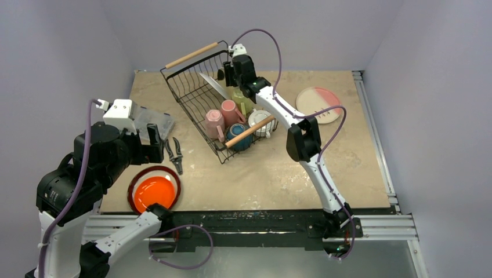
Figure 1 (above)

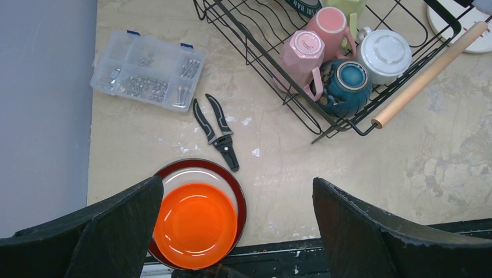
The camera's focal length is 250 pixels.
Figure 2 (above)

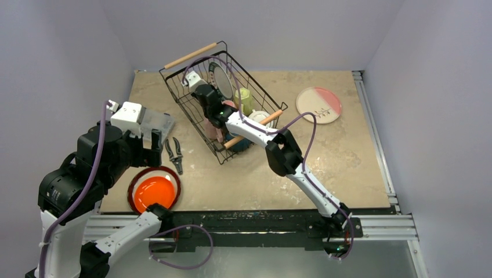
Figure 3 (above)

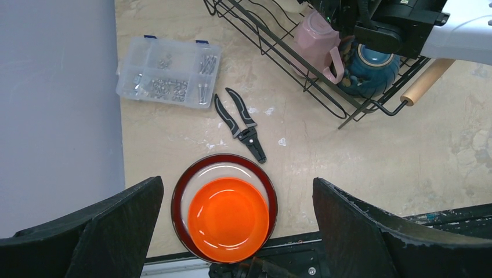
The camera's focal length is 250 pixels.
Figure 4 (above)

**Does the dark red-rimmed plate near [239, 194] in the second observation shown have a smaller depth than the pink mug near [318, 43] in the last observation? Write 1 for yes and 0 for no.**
0

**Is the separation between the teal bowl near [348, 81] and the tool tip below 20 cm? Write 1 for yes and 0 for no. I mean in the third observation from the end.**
0

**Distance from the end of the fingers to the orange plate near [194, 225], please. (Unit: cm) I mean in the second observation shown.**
35.9 cm

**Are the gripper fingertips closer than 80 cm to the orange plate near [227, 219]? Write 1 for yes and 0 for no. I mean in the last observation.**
1

